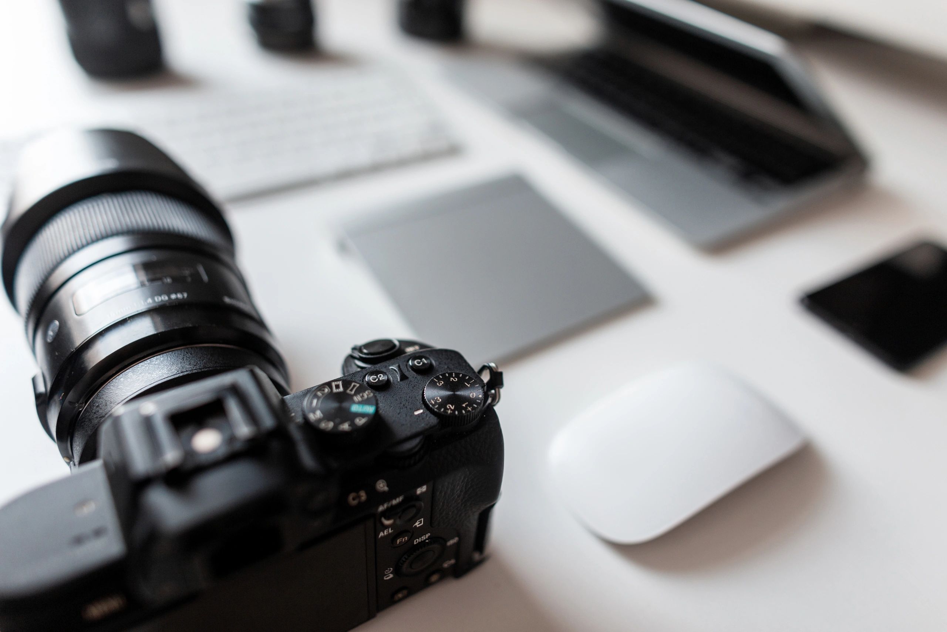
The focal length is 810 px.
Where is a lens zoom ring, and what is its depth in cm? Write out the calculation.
Pixel: (104, 226)
Edge pixels: (17, 264), (197, 209)
Apparent span = √((197 - 17)² + (264 - 209)²) = 188 px
True span ≈ 7.7 cm
Depth = focal length × true span / apparent span = 810 × 7.7 / 188 = 33.2 cm
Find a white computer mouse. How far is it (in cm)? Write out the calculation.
Pixel: (667, 451)
Edge pixels: (557, 491), (777, 409)
Apparent span = √((777 - 557)² + (491 - 409)²) = 235 px
True span ≈ 9.7 cm
Depth = focal length × true span / apparent span = 810 × 9.7 / 235 = 33.4 cm
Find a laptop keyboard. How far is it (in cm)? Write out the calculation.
Pixel: (694, 119)
Edge pixels: (543, 60), (816, 173)
Apparent span = √((816 - 543)² + (173 - 60)²) = 295 px
True span ≈ 19.4 cm
Depth = focal length × true span / apparent span = 810 × 19.4 / 295 = 53.3 cm
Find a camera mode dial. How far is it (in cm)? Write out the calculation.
Pixel: (341, 409)
Edge pixels: (304, 410), (377, 407)
Apparent span = √((377 - 304)² + (410 - 407)²) = 73 px
True span ≈ 2.3 cm
Depth = focal length × true span / apparent span = 810 × 2.3 / 73 = 25.5 cm
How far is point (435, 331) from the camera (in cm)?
37.6
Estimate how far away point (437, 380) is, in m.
0.275
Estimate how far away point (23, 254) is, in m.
0.341
